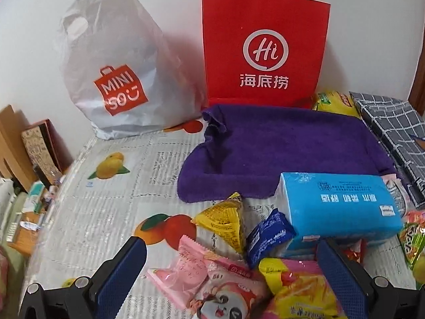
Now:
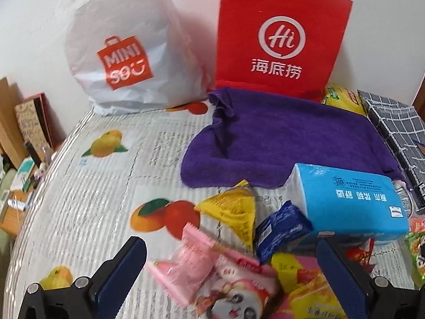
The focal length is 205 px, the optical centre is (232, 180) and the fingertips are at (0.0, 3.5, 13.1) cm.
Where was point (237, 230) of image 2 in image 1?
[227, 238]
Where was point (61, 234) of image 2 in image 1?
[72, 250]
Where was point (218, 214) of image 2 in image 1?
[209, 225]
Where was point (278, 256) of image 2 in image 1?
[266, 261]
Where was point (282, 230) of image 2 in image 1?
[267, 237]
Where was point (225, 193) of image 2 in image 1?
[216, 206]
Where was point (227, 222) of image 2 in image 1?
[217, 231]
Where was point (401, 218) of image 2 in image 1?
[393, 216]
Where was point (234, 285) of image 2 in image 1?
[221, 288]
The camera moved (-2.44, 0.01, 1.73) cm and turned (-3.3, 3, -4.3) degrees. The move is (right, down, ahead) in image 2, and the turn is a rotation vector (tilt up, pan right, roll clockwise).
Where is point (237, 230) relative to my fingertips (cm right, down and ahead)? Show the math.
In image 1: (227, 238)
Lens distortion: small
Corrected for the turn = (227, 238) rotated by (3.3, -3, 4.3) degrees = (213, 225)
Shift in x = 213 − 237 = -24 px
Pixels from centre = 213 − 232 = -19 px
Depth = (focal length × move right − pixels from centre × move ahead) / shift = (205 × (-2.44) − (-19) × 1.73) / (-24) = (-500.2 − (-32.87)) / (-24) = -467.33 / (-24) = 19.5 cm
Right of the camera = (x − centre x) × depth / focal length = (237 − 232) × 19.5 / 205 = 0.5 cm
Down from the camera = (y − centre y) × depth / focal length = (230 − 180) × 19.5 / 205 = 4.8 cm
From the fingertips = (right, down, depth) − fingertips = (0.5, 4.8, 19.5) − (0.0, 3.5, 13.1) = (0.5, 1.3, 6.4) cm
Would the fingertips close on that exact spot? no
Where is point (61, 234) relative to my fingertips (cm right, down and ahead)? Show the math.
In image 1: (72, 250)
Lens distortion: too large to triangulate
Estimated depth ≈ 18.3 cm
Right of the camera ≈ -21.6 cm
Down from the camera ≈ 6.8 cm
From the fingertips = (right, down, depth) − fingertips = (-21.6, 6.8, 18.3) − (0.0, 3.5, 13.1) = (-21.6, 3.3, 5.2) cm
Would the fingertips close on that exact spot? no
